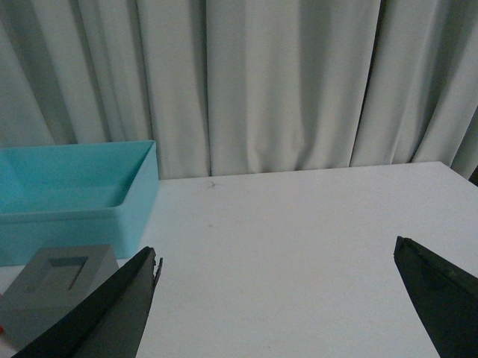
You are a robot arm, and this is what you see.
Is the rectangular-recess cube located at (x=60, y=276) positioned to the left or right of the gripper in this frame?
Left.
What distance along the pointing axis separates the jaws from the rectangular-recess cube located at (x=60, y=276)? (Unit: centimeters)
16.5 centimetres.
